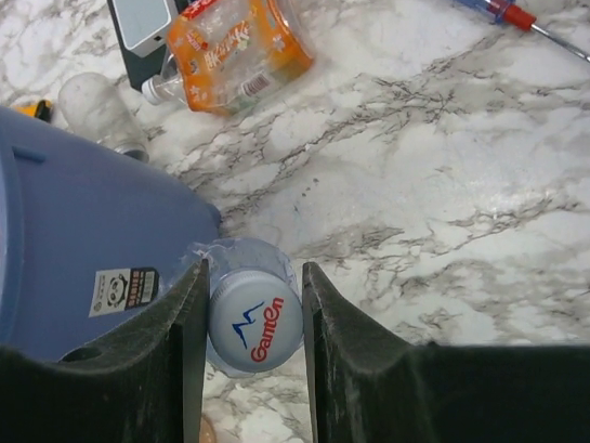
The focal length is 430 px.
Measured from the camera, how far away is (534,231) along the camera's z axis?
0.36 meters

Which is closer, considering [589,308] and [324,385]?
[324,385]

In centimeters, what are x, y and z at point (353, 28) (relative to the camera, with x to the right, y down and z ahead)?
(6.1, -20.1, 43.9)

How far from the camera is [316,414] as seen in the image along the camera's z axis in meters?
0.10

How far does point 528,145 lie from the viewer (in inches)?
14.63

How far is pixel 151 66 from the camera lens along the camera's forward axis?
1.646ft

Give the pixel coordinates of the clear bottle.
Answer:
(256, 320)

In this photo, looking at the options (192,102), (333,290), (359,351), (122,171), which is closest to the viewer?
(359,351)

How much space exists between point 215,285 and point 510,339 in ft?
1.04

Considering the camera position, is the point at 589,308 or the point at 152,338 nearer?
the point at 152,338

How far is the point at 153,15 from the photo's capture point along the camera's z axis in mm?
479

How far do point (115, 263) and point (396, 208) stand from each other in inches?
10.03

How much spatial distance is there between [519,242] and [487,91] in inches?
5.42

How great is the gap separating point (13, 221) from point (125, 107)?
1.189 feet

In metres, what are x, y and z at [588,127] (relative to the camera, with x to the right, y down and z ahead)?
(0.243, -0.078, 0.357)

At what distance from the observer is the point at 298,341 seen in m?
0.14

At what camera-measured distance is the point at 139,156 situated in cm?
48.9

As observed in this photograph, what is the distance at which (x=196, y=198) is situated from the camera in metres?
0.44
